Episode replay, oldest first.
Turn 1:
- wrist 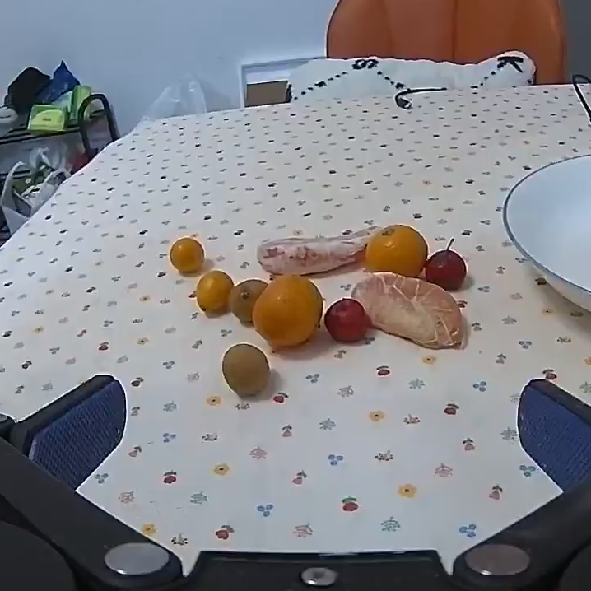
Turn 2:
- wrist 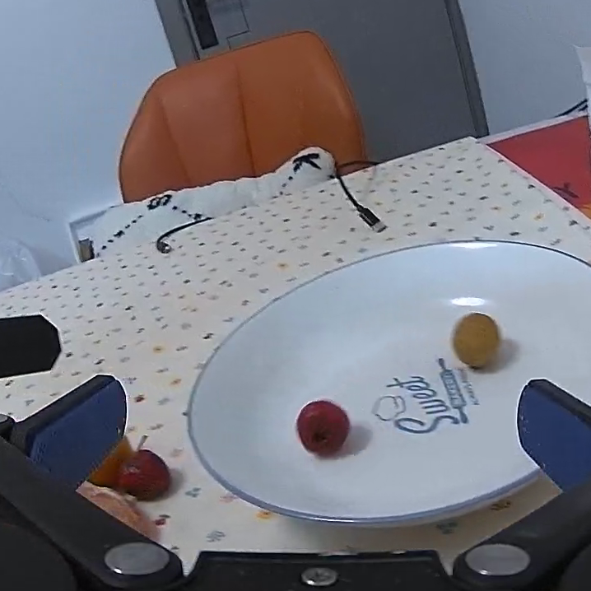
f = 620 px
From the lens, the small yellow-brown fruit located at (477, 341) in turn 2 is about 28.6 centimeters away.
